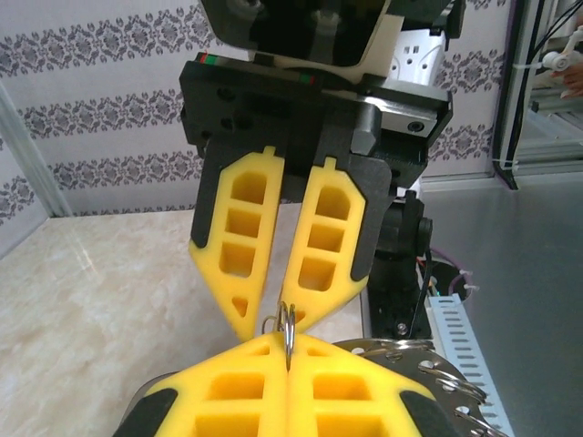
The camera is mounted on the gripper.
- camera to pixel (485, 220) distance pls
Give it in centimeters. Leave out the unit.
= 59.6
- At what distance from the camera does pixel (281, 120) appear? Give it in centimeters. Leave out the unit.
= 12.4
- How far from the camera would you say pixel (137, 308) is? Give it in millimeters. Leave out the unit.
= 541
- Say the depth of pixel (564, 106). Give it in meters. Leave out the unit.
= 0.954
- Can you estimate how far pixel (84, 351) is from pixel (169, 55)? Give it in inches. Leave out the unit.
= 20.9
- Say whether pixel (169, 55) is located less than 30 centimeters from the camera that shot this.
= no
